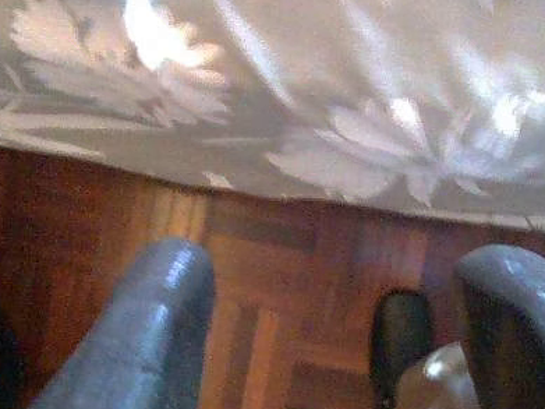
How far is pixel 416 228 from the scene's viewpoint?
2.165 ft

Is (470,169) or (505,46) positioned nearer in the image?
(505,46)

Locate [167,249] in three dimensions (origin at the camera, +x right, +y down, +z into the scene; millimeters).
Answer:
(-17, 8, 94)

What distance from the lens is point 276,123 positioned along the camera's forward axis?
1.011ft

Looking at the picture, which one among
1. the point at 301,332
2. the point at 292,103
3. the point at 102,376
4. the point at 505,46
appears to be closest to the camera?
the point at 102,376

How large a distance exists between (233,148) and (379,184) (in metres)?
0.101

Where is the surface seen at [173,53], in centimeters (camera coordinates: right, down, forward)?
(-4.9, -7.4, 28.5)

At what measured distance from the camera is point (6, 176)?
0.736 m

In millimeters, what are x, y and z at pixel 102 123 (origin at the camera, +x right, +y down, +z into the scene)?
(-111, -52, 374)

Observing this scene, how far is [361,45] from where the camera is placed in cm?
25.9

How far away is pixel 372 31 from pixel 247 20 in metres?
0.058

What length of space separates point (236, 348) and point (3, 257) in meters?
0.328

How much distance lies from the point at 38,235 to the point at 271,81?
1.799 feet

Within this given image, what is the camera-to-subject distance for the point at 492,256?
0.094 meters

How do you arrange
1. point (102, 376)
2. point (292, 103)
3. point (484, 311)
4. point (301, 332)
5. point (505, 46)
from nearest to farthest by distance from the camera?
point (102, 376)
point (484, 311)
point (505, 46)
point (292, 103)
point (301, 332)

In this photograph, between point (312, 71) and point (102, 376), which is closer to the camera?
point (102, 376)

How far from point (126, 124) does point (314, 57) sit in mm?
152

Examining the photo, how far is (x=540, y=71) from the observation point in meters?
0.247

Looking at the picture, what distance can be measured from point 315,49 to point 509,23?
0.085 m

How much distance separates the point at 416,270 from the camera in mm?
659

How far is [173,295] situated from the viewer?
78 mm

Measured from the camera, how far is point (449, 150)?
0.954 ft

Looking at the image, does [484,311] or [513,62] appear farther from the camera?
[513,62]
